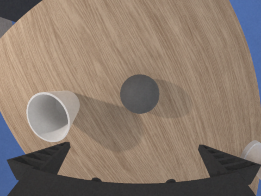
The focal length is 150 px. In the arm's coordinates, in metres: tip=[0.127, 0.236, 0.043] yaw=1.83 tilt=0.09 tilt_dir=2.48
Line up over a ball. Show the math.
Ball: at (140, 93)
Where the gripper would land: (129, 108)
Gap right in the image ≈ 0.015 m
Gap up in the image ≈ 0.025 m
Image right, in the arm's axes = (cos(yaw), sin(yaw)) = (cos(1.83), sin(1.83)) = (-0.256, 0.967)
Image up, in the arm's axes = (-sin(yaw), cos(yaw)) = (-0.967, -0.256)
Move = gap right × image right + gap up × image up = 0.015 × (-0.256, 0.967) + 0.025 × (-0.967, -0.256) = (-0.028, 0.008) m
New position = tip + move = (0.127, 0.236) + (-0.028, 0.008) = (0.099, 0.244) m
Distance to move = √((-0.028)² + 0.008²) = 0.029 m
Already lined up (within 0.02 m)? 0.029 ≥ 0.02, so no
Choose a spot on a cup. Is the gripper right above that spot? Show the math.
Cup: at (52, 114)
Where the gripper would land: (129, 108)
Gap right in the image ≈ -0.150 m
Gap up in the image ≈ -0.023 m
Image right, in the arm's axes = (cos(yaw), sin(yaw)) = (cos(1.83), sin(1.83)) = (-0.256, 0.967)
Image up, in the arm's axes = (-sin(yaw), cos(yaw)) = (-0.967, -0.256)
Move = gap right × image right + gap up × image up = -0.150 × (-0.256, 0.967) + (-0.023) × (-0.967, -0.256) = (0.061, -0.139) m
New position = tip + move = (0.127, 0.236) + (0.061, -0.139) = (0.188, 0.097) m
Distance to move = √(0.061² + (-0.139)²) = 0.152 m
Lined up (within 0.02 m)? 0.152 ≥ 0.02, so no
